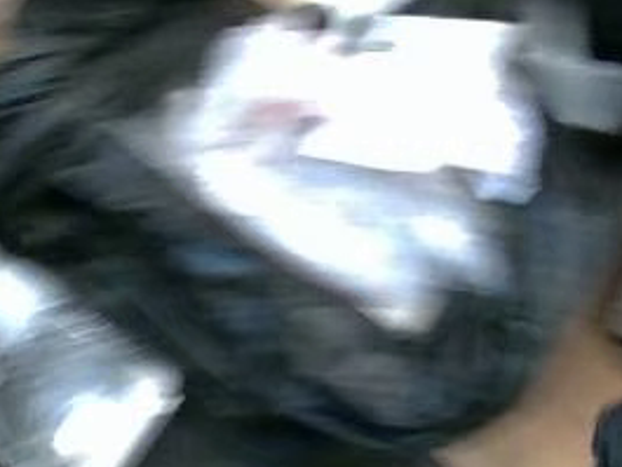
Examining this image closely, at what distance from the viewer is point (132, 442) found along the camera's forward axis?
79.7cm

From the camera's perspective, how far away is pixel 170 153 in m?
0.711

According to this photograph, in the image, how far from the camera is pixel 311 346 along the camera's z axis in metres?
0.705

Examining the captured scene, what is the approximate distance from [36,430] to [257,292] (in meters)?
0.239

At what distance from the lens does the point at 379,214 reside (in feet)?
2.377

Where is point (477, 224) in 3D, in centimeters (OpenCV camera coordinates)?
(11.7, -0.6, 69.9)

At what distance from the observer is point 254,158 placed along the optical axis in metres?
0.732

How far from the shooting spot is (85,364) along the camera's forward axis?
808mm

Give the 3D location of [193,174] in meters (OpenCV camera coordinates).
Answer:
(-0.088, -0.044, 0.711)

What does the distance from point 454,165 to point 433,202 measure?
33mm

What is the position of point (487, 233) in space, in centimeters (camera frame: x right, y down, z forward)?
(12.3, 0.0, 69.4)

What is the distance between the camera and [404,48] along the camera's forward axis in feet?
2.425

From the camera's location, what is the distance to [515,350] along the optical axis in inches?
26.77

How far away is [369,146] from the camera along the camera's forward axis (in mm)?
741
